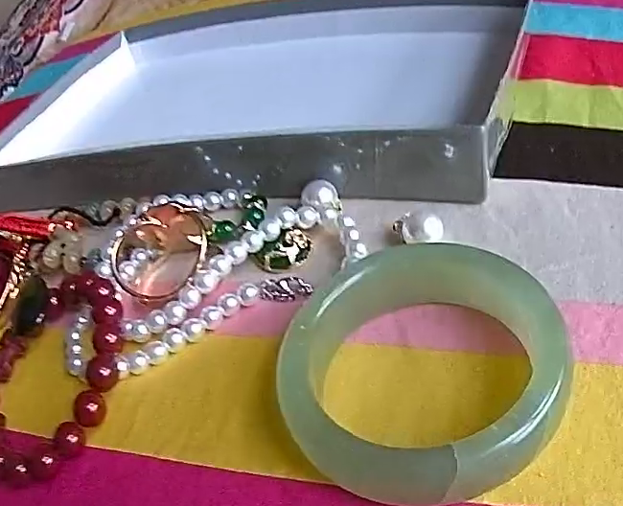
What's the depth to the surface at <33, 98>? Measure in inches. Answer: 18.6 inches
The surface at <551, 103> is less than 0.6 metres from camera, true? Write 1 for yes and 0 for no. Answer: 1
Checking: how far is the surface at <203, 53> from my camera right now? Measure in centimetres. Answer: 39.5 centimetres
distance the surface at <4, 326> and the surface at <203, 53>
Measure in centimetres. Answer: 23.6 centimetres
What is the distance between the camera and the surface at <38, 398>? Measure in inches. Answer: 7.8 inches
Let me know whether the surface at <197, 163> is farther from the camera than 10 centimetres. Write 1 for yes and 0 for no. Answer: 1
